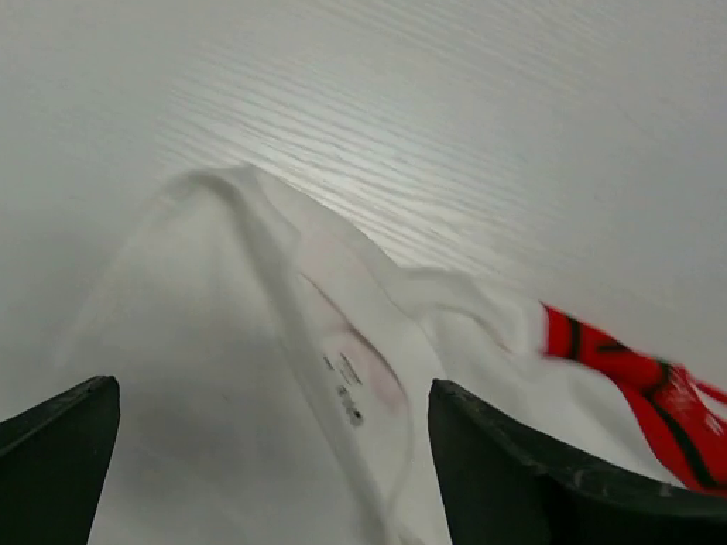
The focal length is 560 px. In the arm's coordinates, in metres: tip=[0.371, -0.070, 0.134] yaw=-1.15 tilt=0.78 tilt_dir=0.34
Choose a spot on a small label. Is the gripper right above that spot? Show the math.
Small label: pixel (346, 376)
Where the gripper would land: (261, 337)
Error right in the picture: about 0.041 m
Error up in the picture: about -0.019 m
Picture right, in the arm's axes = (cos(yaw), sin(yaw)) = (cos(-1.15), sin(-1.15)) = (0.408, -0.913)
Picture up, in the arm's axes = (-sin(yaw), cos(yaw)) = (0.913, 0.408)
Move = error right * picture right + error up * picture up = 0.041 * (0.408, -0.913) + (-0.019) * (0.913, 0.408) = (-0.001, -0.045) m
New position = tip + move = (0.371, -0.070) + (-0.001, -0.045) = (0.370, -0.115) m
Distance to move = sqrt((-0.001)^2 + (-0.045)^2) = 0.045 m
Lined up (within 0.02 m)? 0.045 >= 0.02, so no
